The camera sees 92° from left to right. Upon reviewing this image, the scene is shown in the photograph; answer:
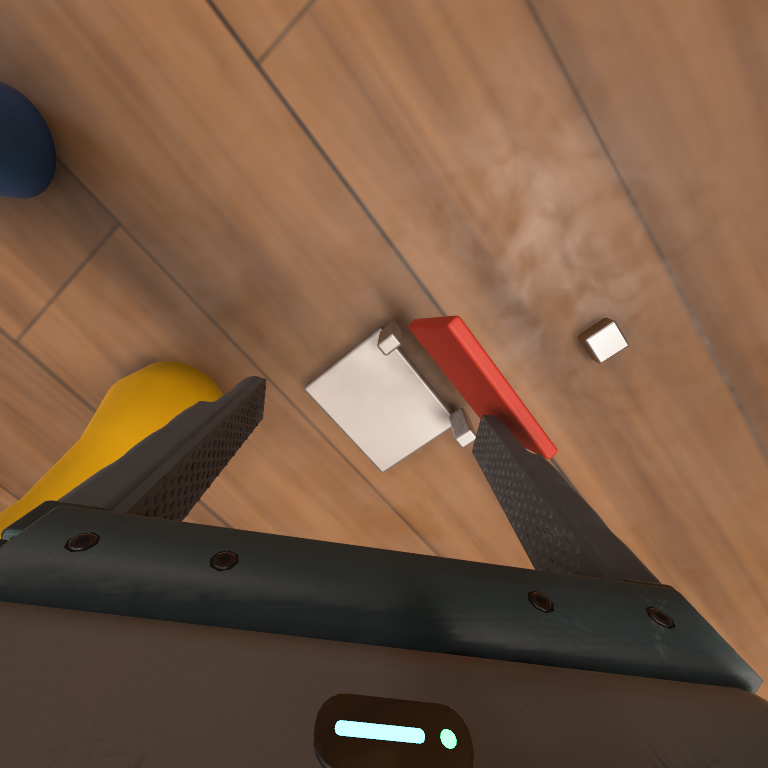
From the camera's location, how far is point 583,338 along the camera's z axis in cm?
26.8

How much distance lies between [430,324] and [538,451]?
88 mm

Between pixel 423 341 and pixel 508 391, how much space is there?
0.207 ft

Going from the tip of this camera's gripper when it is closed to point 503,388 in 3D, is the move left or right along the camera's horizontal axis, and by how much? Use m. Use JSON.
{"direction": "right", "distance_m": 0.064}

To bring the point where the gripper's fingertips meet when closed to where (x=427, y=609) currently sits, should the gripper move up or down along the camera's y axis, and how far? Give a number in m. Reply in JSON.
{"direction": "down", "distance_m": 0.020}

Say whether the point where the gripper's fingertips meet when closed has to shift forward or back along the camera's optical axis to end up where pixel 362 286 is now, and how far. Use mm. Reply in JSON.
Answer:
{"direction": "forward", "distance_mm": 63}

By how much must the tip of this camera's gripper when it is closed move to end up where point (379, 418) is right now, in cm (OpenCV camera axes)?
(0.3, 0.9, 8.8)

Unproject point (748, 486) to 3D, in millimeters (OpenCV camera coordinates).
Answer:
(315, 89, 319)

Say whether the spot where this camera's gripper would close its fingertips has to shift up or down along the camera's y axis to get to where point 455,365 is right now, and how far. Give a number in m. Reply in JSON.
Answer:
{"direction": "up", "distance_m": 0.028}

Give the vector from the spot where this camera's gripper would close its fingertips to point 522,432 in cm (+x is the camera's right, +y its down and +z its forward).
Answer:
(7.9, 0.7, -1.4)

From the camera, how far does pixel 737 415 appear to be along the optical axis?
11.65 inches

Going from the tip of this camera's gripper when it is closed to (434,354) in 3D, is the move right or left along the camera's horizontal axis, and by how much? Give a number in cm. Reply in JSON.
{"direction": "right", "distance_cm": 3.7}

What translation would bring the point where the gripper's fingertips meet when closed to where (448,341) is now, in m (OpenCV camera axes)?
(0.038, -0.039, -0.024)

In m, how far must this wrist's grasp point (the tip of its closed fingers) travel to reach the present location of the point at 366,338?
0.08

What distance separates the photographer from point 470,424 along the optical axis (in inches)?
10.42

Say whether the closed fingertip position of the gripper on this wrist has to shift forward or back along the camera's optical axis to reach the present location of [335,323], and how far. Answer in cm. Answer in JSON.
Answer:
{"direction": "forward", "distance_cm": 7.3}

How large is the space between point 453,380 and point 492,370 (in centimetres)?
5.6

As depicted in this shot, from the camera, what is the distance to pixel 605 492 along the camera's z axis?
1.072 ft

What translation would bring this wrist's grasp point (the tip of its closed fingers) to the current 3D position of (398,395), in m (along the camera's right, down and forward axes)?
(0.018, -0.009, 0.080)

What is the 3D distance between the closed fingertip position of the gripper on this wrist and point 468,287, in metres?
0.13
